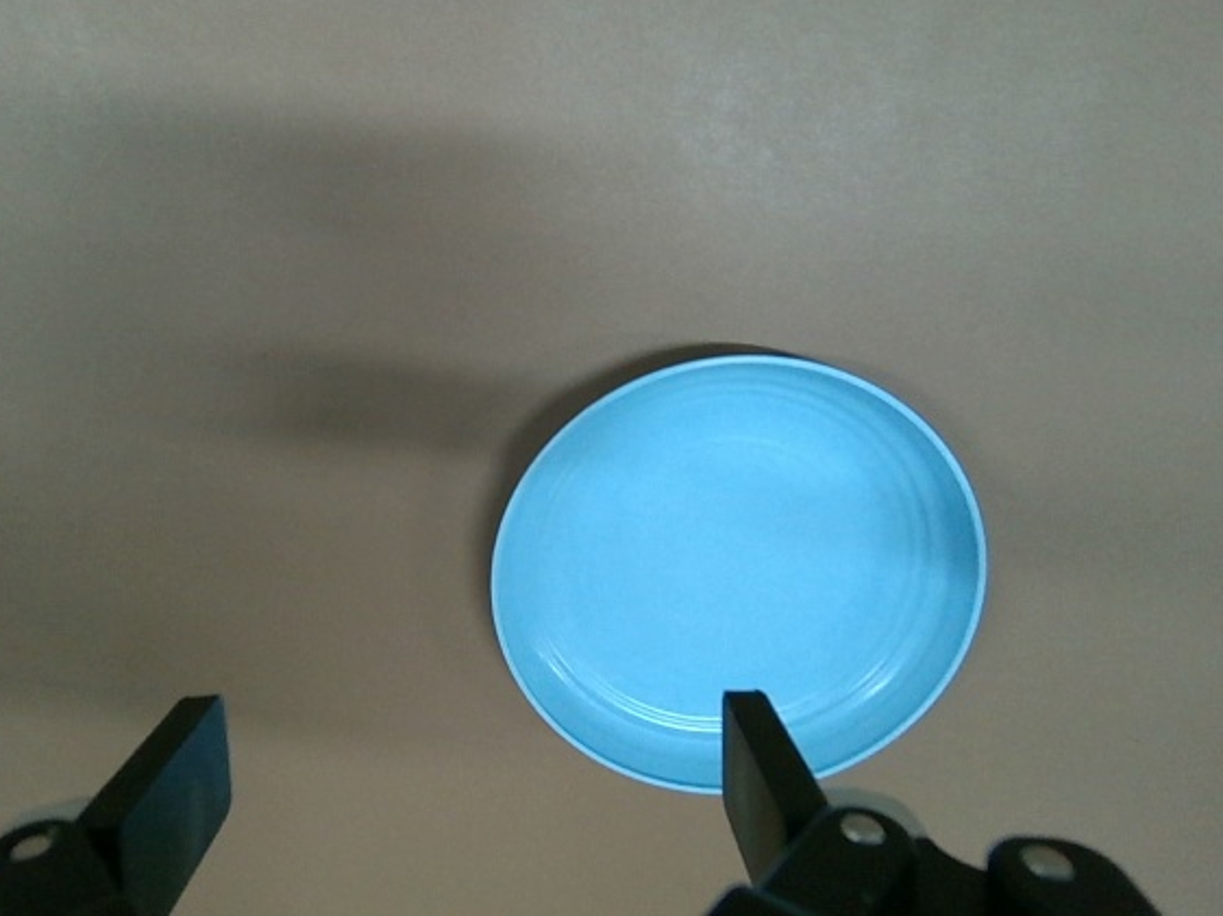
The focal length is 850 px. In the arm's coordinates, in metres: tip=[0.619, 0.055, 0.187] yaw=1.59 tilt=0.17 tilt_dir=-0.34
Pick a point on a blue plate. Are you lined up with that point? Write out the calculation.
Blue plate: at (747, 523)
Going straight down, the gripper lands at: (528, 416)
Offset right in the image ≈ 0.091 m
Offset up in the image ≈ -0.045 m
Image right, in the arm's axes = (cos(yaw), sin(yaw)) = (cos(1.59), sin(1.59)) = (-0.019, 1.000)
Image up, in the arm's axes = (-sin(yaw), cos(yaw)) = (-1.000, -0.019)
Move = offset right × image right + offset up × image up = 0.091 × (-0.019, 1.000) + (-0.045) × (-1.000, -0.019) = (0.043, 0.092) m
Goal = tip + move = (0.619, 0.055) + (0.043, 0.092) = (0.662, 0.147) m
Distance to move = √(0.043² + 0.092²) = 0.102 m
Lined up (within 0.02 m)? 0.102 ≥ 0.02, so no
